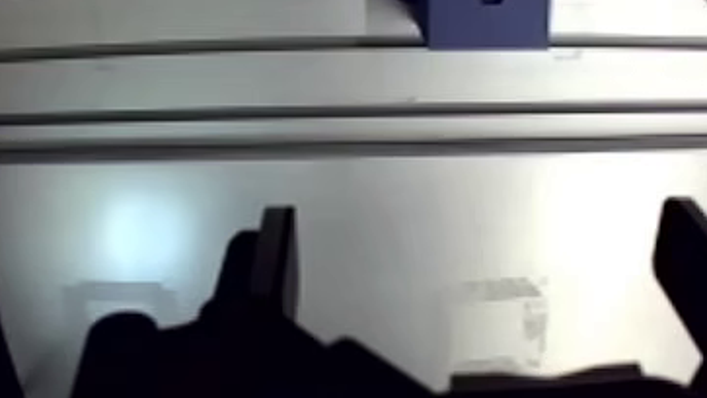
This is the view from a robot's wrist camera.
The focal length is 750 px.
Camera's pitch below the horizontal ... 65°
